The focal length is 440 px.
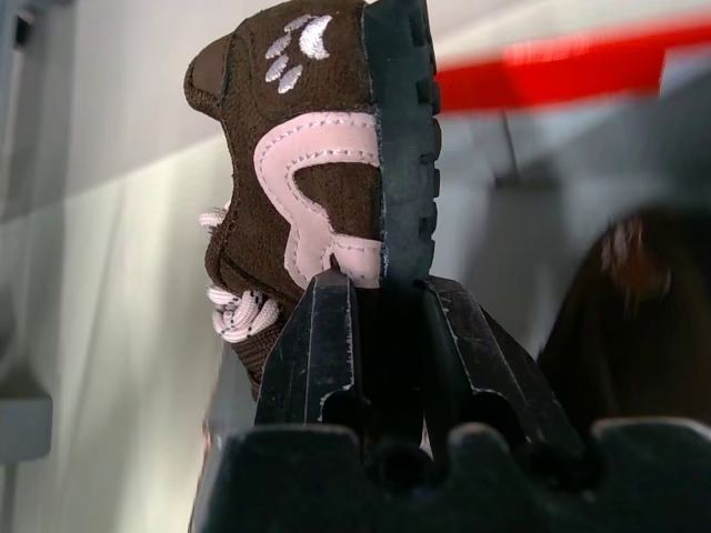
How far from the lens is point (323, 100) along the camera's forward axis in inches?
3.55

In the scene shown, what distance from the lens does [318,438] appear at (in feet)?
0.189

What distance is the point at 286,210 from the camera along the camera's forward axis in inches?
4.14

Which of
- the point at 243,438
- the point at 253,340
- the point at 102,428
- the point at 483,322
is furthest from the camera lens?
the point at 102,428

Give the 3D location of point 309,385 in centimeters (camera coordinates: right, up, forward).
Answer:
(-0.6, -1.7, 6.2)

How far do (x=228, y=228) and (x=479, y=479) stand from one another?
102 millimetres

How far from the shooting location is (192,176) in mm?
289

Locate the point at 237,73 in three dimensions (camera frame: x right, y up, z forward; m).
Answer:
(-0.028, 0.048, 0.109)

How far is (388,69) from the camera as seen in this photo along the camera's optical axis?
0.083 metres

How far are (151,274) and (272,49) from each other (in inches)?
8.93

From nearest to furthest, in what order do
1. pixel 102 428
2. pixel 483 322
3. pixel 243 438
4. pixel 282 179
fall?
1. pixel 243 438
2. pixel 483 322
3. pixel 282 179
4. pixel 102 428

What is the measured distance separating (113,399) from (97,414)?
0.060 feet

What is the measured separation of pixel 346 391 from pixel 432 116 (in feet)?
0.175

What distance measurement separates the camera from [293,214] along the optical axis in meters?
0.104

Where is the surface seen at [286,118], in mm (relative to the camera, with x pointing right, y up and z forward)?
(-14, 32, 95)

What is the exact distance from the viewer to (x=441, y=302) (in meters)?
0.080

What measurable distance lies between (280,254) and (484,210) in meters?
0.091

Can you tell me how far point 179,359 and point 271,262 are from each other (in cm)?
16.5

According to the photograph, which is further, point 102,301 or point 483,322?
point 102,301

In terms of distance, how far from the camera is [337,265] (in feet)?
0.313

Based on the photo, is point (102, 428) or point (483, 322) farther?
point (102, 428)

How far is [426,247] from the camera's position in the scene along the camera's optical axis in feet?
0.276

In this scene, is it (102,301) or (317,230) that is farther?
(102,301)
